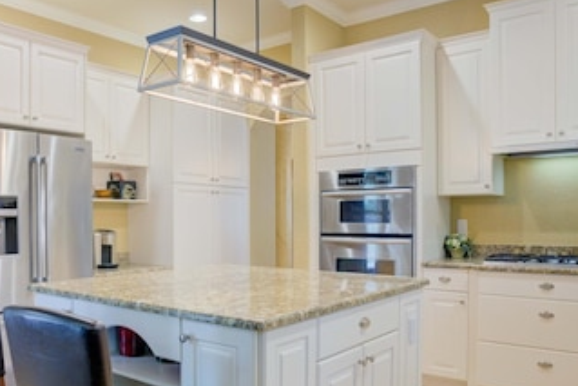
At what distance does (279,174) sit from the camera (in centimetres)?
484

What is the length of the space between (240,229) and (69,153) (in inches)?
72.7

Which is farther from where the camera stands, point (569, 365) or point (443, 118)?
point (443, 118)

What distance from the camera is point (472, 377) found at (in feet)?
12.1

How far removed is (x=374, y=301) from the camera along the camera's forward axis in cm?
218

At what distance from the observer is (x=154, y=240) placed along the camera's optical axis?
4470mm

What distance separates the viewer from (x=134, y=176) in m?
4.70

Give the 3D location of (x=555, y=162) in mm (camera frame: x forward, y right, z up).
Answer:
(4049, 1771, 193)

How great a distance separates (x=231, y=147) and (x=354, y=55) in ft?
4.45

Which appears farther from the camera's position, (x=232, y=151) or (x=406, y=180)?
(x=232, y=151)

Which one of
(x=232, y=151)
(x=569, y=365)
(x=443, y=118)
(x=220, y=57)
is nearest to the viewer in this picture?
(x=220, y=57)

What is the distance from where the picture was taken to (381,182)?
4.04m

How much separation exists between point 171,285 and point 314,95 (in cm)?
246

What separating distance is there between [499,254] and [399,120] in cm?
121

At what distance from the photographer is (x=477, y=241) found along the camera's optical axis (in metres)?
4.29

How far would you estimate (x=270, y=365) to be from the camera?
1.62m

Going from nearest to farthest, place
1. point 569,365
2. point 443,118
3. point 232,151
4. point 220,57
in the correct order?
point 220,57
point 569,365
point 443,118
point 232,151

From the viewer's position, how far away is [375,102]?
13.4ft

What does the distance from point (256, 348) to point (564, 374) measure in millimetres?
2542

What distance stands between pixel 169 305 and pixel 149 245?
2.83m

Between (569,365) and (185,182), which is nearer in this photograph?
(569,365)

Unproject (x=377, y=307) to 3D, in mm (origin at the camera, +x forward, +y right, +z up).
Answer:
(2235, 343, -462)

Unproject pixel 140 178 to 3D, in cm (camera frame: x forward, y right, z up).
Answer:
(467, -132, 13)
